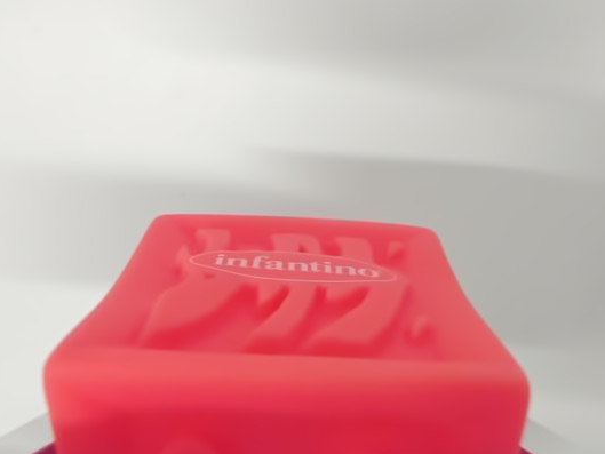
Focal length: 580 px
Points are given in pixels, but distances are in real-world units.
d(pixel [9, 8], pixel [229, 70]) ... 6.3 cm.
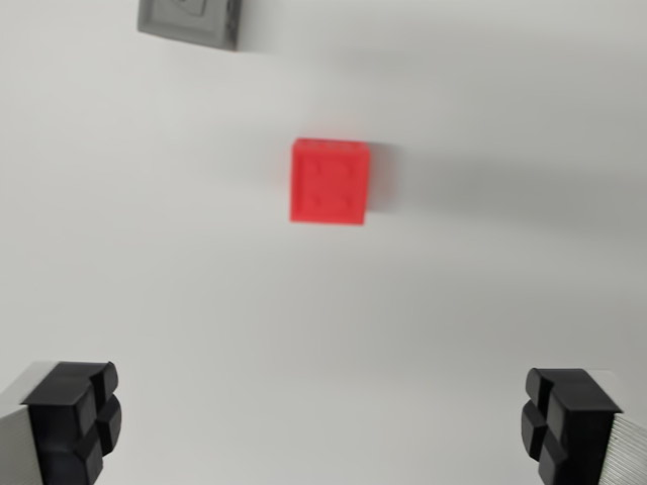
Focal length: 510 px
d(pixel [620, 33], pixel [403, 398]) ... 33.5 cm.
